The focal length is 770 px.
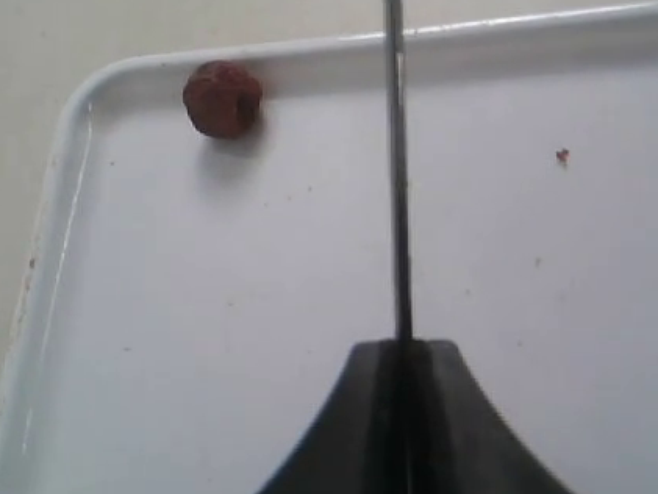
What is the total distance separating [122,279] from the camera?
0.944ft

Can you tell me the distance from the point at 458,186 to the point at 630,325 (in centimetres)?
7.1

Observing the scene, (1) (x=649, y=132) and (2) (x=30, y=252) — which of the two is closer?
(1) (x=649, y=132)

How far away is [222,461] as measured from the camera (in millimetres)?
255

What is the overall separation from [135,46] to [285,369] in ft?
0.51

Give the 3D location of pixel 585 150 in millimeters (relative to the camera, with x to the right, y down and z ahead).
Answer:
(86, -32, 250)

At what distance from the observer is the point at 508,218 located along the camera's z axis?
0.25 metres

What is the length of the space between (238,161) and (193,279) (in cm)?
4.6

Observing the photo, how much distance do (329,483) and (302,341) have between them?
0.18m

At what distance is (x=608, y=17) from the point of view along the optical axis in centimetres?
25.7

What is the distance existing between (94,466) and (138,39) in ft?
0.55

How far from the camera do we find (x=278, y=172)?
0.928 ft

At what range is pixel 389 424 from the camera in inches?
3.65

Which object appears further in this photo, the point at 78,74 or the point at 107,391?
the point at 78,74

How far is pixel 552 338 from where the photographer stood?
0.23 m

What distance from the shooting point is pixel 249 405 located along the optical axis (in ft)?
0.84

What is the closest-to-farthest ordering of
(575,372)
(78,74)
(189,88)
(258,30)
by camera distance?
(575,372) → (189,88) → (258,30) → (78,74)

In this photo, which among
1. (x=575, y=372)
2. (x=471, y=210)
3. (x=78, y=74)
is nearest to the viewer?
(x=575, y=372)

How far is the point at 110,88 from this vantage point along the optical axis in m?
0.31

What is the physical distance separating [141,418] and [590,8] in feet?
0.68

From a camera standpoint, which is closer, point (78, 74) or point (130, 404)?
point (130, 404)

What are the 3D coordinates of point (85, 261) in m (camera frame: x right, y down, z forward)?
(-0.089, 0.005, 0.295)

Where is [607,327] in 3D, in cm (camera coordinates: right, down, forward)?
(8.5, 2.5, 23.1)
